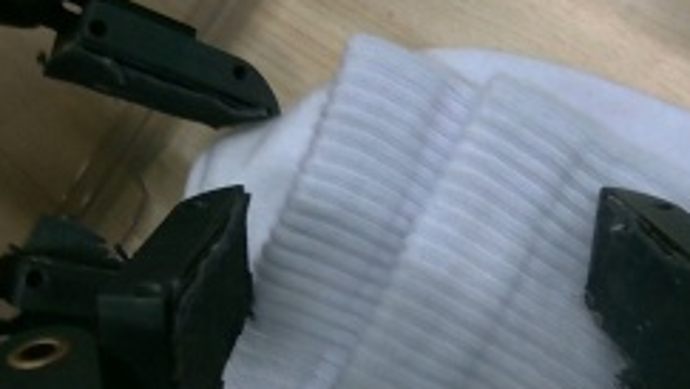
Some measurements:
Query: Estimate the distance from the camera to the point at (643,200). I need it in millimeters.
Result: 85mm.
Query: Is it the point at (660,362) or the point at (435,9) that's farther from the camera?
Result: The point at (435,9).
Query: How much further away from here is the point at (78,146) than the point at (166,370) in millimeters?
Result: 94mm.
Query: Of the two, the point at (63,205) and the point at (401,177), which one is farther back?
Result: The point at (63,205).
